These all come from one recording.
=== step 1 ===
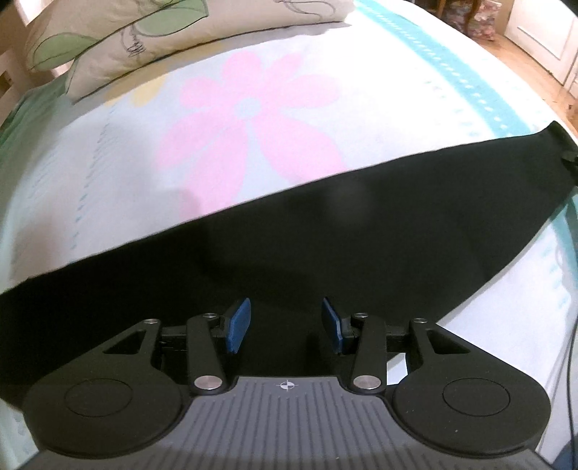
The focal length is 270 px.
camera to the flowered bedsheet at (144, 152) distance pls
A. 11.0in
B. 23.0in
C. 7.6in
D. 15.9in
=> A
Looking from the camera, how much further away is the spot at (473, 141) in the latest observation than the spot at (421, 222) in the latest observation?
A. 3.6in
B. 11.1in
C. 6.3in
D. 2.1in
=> D
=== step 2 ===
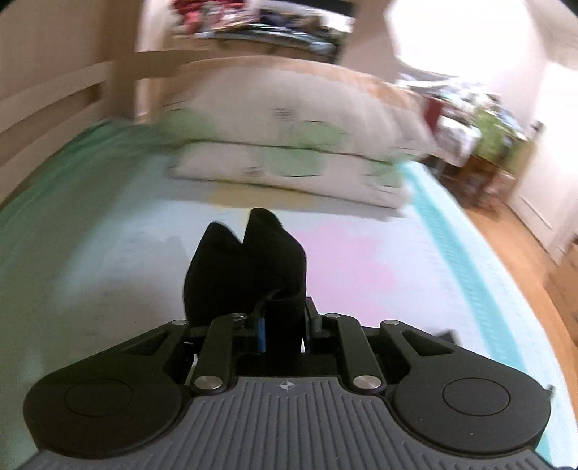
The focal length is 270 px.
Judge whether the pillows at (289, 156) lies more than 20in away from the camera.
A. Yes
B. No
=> A
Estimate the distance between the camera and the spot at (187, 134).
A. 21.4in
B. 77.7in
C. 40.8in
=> A
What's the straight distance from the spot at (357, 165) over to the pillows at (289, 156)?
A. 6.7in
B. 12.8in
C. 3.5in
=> A
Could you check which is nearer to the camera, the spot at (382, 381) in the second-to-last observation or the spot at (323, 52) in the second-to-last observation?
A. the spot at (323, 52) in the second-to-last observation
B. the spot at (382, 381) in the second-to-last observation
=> B
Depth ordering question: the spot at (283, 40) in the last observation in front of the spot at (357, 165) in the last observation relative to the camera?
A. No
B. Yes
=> A
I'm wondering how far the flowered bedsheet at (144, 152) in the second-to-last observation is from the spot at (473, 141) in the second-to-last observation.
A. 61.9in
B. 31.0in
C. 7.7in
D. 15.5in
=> D
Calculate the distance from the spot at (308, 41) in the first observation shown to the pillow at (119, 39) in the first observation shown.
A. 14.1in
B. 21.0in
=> A
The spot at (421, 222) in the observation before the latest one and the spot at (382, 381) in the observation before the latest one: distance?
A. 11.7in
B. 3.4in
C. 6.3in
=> C
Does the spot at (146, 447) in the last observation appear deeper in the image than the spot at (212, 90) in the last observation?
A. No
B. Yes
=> A
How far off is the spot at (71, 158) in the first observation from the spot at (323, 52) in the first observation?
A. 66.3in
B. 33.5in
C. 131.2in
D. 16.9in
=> D
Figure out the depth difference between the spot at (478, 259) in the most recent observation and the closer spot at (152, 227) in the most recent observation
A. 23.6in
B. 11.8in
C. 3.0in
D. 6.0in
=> D
